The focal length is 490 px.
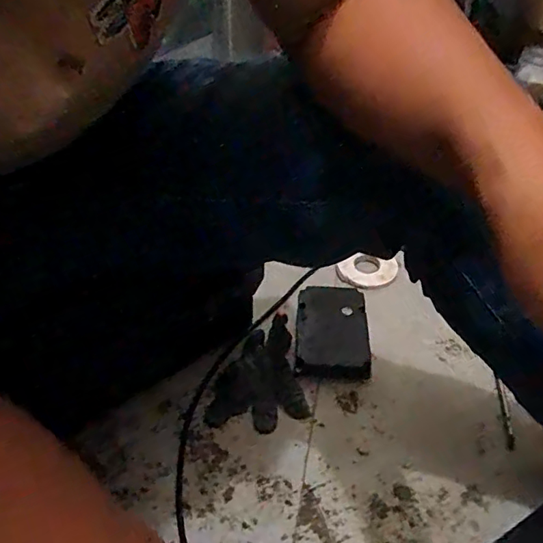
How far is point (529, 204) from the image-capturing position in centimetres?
17.6

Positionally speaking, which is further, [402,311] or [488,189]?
[402,311]

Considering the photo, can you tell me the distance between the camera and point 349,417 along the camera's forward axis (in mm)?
590

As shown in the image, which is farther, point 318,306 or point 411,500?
point 318,306

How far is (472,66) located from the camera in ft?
0.776

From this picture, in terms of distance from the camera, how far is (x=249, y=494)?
52.2 centimetres

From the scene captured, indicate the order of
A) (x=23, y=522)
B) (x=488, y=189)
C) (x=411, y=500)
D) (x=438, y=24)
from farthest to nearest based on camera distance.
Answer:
(x=411, y=500)
(x=438, y=24)
(x=23, y=522)
(x=488, y=189)

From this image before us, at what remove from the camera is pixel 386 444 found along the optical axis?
0.561 m

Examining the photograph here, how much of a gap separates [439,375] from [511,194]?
50.1 cm

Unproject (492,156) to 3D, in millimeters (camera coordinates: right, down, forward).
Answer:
(86, -45, 191)

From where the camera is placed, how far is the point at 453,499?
1.701 ft

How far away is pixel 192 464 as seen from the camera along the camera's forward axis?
545 millimetres

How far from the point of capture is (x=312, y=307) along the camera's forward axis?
70.3cm

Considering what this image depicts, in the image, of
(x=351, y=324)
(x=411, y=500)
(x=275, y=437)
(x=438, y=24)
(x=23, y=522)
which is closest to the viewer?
(x=23, y=522)

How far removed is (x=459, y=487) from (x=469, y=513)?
1.08 inches

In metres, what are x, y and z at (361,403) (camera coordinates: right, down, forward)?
(0.111, 0.163, 0.603)

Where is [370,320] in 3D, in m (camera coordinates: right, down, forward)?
(0.139, 0.069, 0.688)

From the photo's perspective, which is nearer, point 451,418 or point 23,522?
point 23,522

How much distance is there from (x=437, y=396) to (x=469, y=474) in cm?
10.1

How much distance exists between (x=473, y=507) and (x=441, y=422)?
0.329ft

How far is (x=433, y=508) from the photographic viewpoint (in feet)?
1.679

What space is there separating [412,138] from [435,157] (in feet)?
0.059

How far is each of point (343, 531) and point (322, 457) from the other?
3.14 inches
